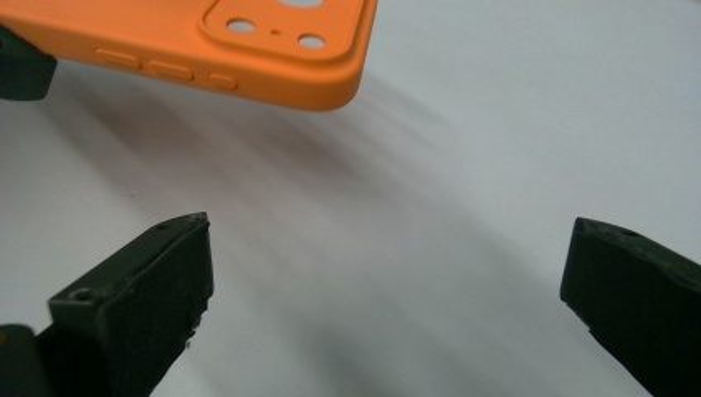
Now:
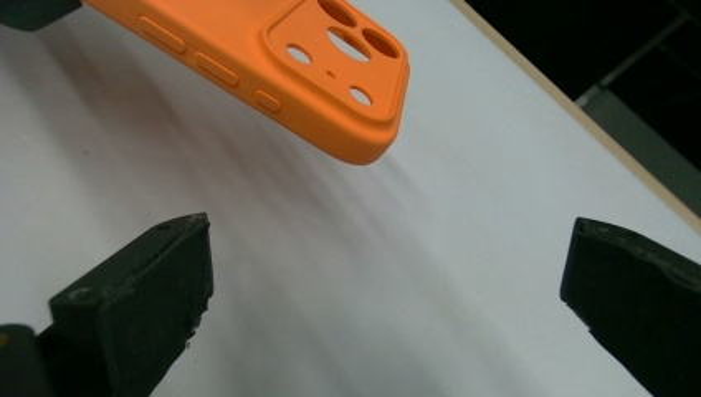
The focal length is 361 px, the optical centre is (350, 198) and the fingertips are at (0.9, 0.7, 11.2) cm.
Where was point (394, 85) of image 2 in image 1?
[352, 16]
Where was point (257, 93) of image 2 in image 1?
[211, 78]
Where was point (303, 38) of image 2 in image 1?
[245, 9]
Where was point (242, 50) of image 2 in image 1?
[185, 44]
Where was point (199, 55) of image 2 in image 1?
[152, 64]
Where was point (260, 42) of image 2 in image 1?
[199, 30]
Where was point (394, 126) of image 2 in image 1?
[356, 58]
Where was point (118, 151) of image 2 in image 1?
[159, 178]
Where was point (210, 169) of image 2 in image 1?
[239, 167]
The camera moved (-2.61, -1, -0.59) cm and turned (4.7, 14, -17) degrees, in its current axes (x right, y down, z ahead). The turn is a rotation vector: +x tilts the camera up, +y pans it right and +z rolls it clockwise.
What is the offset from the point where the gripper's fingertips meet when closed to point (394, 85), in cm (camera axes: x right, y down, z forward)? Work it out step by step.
In image 1: (352, 16)
Lens distortion: small
Without the rotation = (352, 16) rotated by (-4.7, -14, 17) degrees = (313, 45)
Parallax in x = 313 - 394 = -81 px
Pixels from centre = 313 - 350 = -37 px
Depth = (focal length * move right - pixels from centre * move ahead) / parallax = (361 * (-2.61) - (-37) * (-0.59)) / (-81) = (-942.21 - 21.83) / (-81) = -964.04 / (-81) = 11.9 cm
Right of the camera = (x - centre x) * depth / focal length = (394 - 350) * 11.9 / 361 = 1.5 cm
Down from the camera = (y - centre y) * depth / focal length = (85 - 198) * 11.9 / 361 = -3.7 cm
From the fingertips = (right, down, depth) - fingertips = (1.5, -3.7, 11.9) - (0.9, 0.7, 11.2) = (0.6, -4.4, 0.7) cm
Between the fingers? no
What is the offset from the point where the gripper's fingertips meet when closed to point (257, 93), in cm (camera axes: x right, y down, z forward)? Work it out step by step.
In image 1: (211, 78)
Lens distortion: small
Without the rotation = (211, 78) rotated by (-4.7, -14, 17) degrees = (148, 46)
Parallax in x = 148 - 257 = -109 px
Pixels from centre = 148 - 350 = -202 px
Depth = (focal length * move right - pixels from centre * move ahead) / parallax = (361 * (-2.61) - (-202) * (-0.59)) / (-109) = (-942.21 - 119.18) / (-109) = -1061.39 / (-109) = 9.7 cm
Right of the camera = (x - centre x) * depth / focal length = (257 - 350) * 9.7 / 361 = -2.5 cm
Down from the camera = (y - centre y) * depth / focal length = (93 - 198) * 9.7 / 361 = -2.8 cm
From the fingertips = (right, down, depth) - fingertips = (-2.5, -2.8, 9.7) - (0.9, 0.7, 11.2) = (-3.4, -3.5, -1.5) cm
Between the fingers? no
